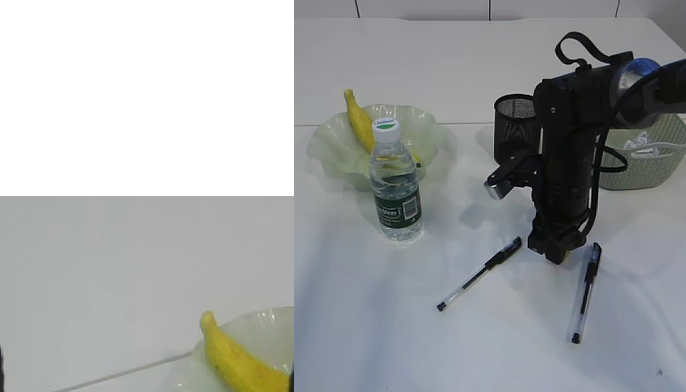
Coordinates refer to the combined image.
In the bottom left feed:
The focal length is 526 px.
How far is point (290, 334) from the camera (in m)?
0.553
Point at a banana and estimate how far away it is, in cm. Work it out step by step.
Pixel: (248, 371)
Edge pixels: (230, 387), (254, 357)
Span in the image = √((254 − 230)² + (387 − 357)²) = 38 px
Physical span ≈ 3.8 cm
Depth = focal length × physical span ÷ span in the image = 526 × 3.8 ÷ 38 = 52.6 cm
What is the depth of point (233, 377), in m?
0.518
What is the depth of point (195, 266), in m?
0.738
